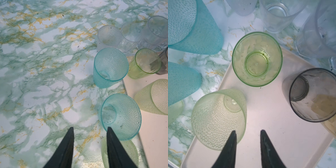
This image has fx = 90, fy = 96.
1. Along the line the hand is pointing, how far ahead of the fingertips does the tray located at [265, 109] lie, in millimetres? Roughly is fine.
107
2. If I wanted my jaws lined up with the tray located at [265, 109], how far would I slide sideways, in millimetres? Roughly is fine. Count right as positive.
44
